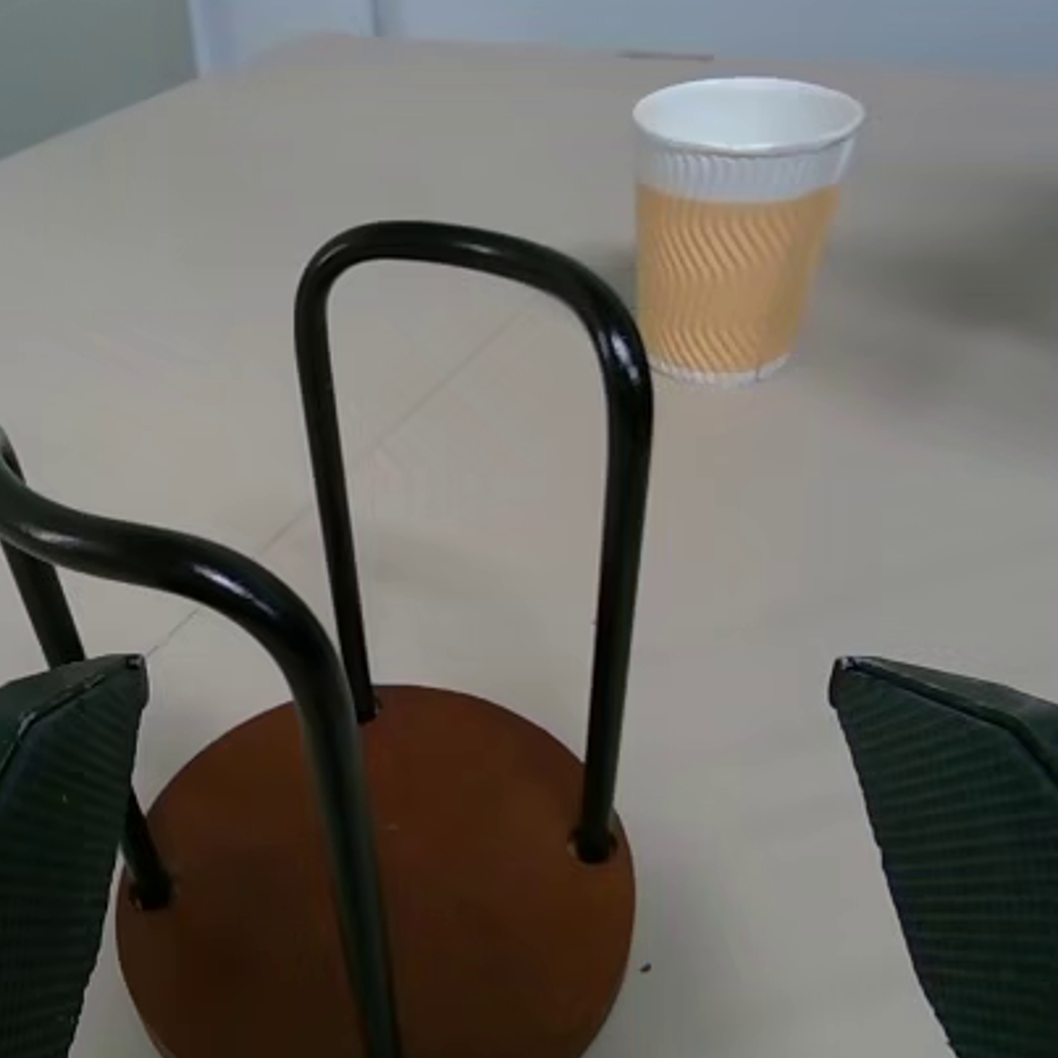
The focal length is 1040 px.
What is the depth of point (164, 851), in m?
0.222
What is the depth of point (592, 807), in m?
0.199
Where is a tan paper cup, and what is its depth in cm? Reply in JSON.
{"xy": [741, 156], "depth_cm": 31.3}
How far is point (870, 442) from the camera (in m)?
0.336
